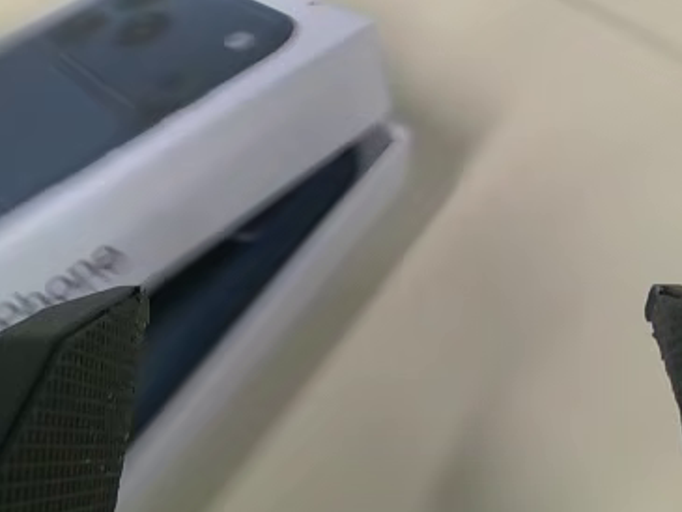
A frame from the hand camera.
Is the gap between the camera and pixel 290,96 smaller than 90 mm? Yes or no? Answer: No
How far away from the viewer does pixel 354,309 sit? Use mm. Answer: 190 mm
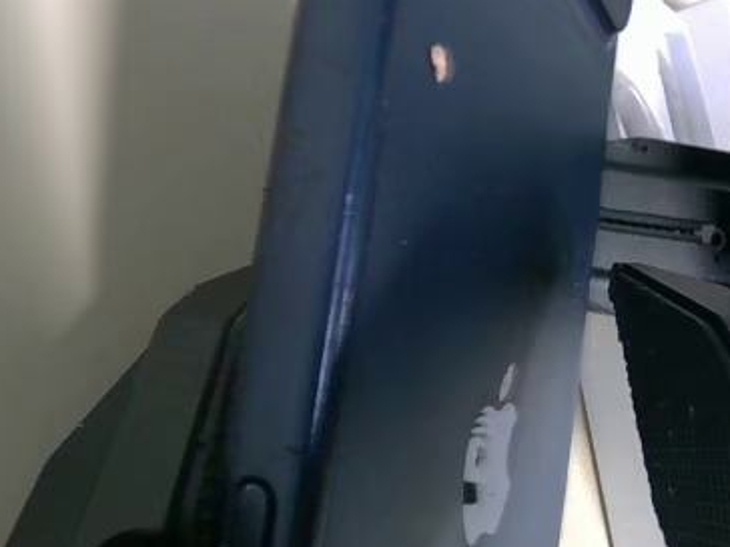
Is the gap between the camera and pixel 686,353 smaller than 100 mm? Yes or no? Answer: Yes
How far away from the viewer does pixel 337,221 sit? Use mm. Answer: 63 mm
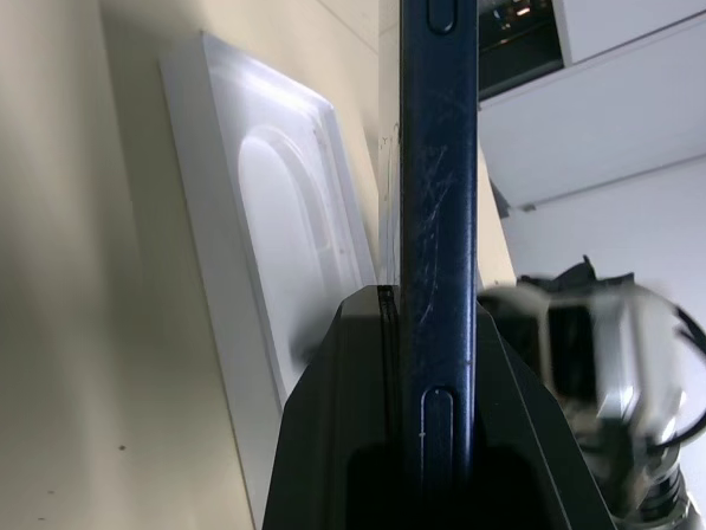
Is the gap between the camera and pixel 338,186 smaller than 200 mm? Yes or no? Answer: No
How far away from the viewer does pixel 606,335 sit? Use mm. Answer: 148 mm
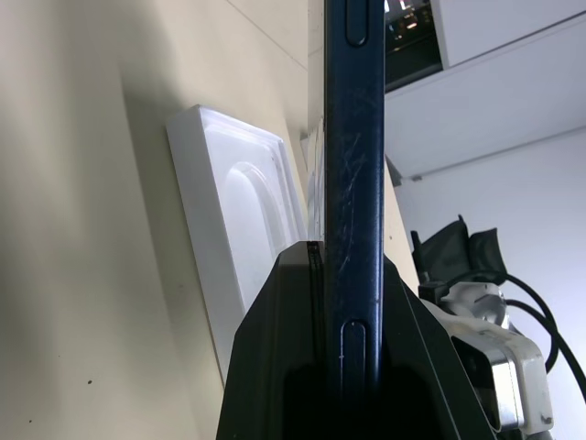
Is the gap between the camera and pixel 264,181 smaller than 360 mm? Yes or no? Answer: Yes
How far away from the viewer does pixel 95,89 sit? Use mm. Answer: 156 mm
